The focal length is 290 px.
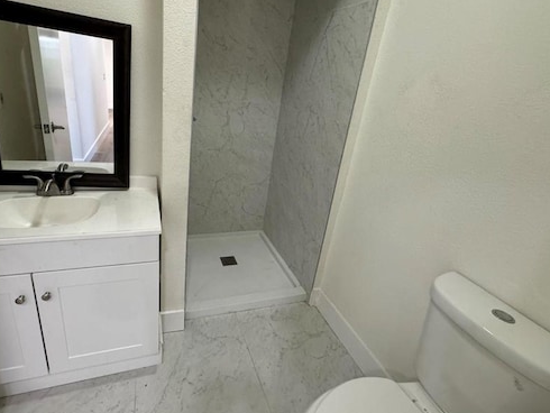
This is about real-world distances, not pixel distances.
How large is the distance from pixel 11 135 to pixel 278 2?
1.73 metres

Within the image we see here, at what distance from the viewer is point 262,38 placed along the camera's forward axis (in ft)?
6.37

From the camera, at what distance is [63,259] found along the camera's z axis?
3.21ft

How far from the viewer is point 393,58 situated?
1.29 m

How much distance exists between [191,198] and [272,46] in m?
1.27

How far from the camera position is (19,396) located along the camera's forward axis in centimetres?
117

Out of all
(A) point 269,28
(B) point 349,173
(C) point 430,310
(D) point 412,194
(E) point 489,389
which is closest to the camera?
(E) point 489,389

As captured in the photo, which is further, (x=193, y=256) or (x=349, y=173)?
(x=193, y=256)

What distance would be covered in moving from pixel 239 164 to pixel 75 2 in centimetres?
144

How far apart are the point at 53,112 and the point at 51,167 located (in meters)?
0.24

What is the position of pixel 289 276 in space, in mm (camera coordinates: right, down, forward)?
(82, 487, 2138)

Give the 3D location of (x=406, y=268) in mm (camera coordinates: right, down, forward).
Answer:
(540, 253, 1313)

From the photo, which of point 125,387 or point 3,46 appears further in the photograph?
point 125,387

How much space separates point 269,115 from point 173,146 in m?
1.19

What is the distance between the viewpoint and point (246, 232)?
2.60 m

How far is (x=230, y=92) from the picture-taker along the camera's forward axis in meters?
2.01

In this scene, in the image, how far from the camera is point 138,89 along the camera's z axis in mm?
1220

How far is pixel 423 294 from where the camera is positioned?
1.25 metres

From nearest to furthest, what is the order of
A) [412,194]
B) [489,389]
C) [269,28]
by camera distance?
[489,389] < [412,194] < [269,28]

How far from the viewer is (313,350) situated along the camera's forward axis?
1.66m

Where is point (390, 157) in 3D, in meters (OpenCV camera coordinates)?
(0.50, -0.22, 1.35)

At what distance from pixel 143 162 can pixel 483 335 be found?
1.42 metres

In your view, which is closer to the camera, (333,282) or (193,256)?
(333,282)
